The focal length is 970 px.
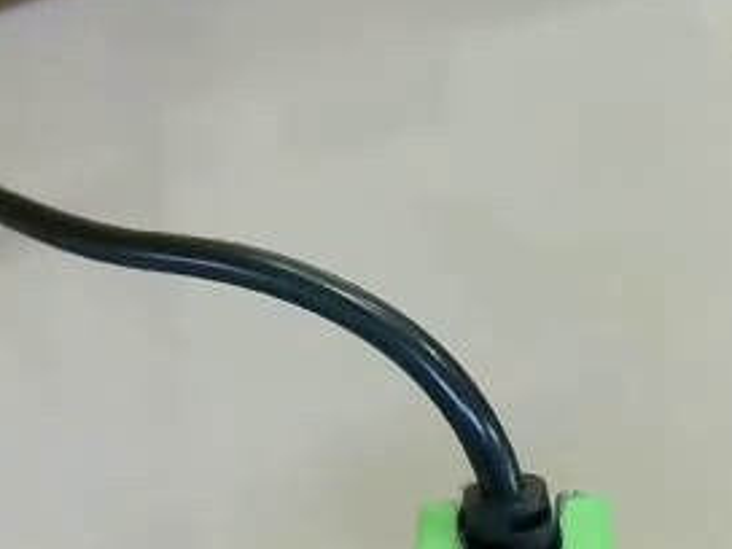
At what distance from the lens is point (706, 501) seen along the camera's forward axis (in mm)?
380

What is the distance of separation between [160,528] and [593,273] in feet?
0.661

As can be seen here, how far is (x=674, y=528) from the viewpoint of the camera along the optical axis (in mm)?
379

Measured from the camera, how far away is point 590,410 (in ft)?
1.252

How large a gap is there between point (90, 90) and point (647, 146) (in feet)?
0.752

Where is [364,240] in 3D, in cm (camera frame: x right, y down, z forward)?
(-0.1, -1.3, 38.2)

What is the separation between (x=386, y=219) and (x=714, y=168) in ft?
0.459

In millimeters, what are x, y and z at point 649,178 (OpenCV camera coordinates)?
(116, -40, 388)

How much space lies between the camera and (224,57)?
0.385 metres

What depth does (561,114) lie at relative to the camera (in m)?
0.388

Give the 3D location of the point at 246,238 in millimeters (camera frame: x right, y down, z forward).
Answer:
(-47, -14, 381)

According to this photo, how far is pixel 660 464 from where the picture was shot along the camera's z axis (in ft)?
1.249

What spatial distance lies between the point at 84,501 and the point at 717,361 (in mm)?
264

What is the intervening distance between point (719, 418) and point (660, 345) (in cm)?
4.0

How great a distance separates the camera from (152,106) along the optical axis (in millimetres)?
383

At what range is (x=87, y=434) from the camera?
0.374m

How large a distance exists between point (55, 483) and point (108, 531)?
0.029 m

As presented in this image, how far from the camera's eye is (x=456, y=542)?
0.415 ft
